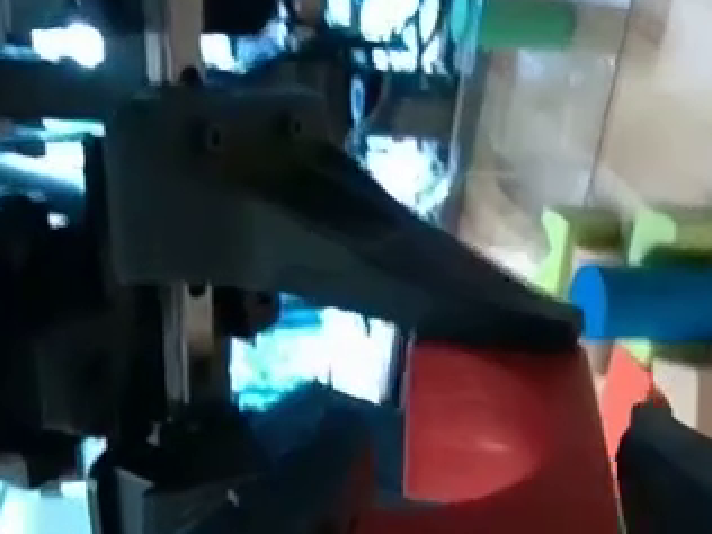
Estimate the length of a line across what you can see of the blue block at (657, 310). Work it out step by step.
Real size ≈ 3.0 cm
Endpoints: (657, 262), (657, 341)
Size in the image = 341 - 262 = 79 px
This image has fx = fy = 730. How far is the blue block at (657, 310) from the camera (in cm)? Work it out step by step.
Distance = focal length · real size / size in the image = 730 · 3.0 / 79 = 27.7 cm
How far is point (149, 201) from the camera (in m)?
0.120
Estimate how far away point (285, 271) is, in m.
0.126
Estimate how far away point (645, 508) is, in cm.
9.2
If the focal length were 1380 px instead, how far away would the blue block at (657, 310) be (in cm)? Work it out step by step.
Distance = focal length · real size / size in the image = 1380 · 3.0 / 79 = 52.4 cm
